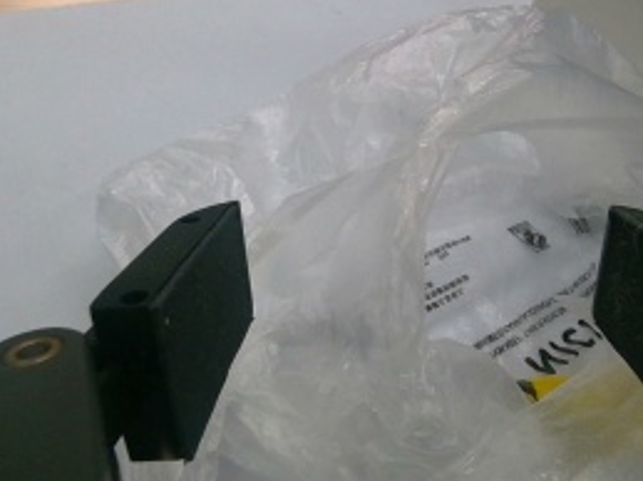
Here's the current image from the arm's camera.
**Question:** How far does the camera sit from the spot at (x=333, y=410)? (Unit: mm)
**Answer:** Roughly 192 mm from the viewpoint.

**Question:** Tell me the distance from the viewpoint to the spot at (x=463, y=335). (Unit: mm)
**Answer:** The spot at (x=463, y=335) sits about 229 mm away.

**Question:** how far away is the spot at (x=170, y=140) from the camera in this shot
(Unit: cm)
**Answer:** Estimated at 29.1 cm.

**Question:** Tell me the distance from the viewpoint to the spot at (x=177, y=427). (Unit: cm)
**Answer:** I'd say 8.0 cm.

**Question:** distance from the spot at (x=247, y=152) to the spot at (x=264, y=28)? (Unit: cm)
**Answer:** ~14.5 cm

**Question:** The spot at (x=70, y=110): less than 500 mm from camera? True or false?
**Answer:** true

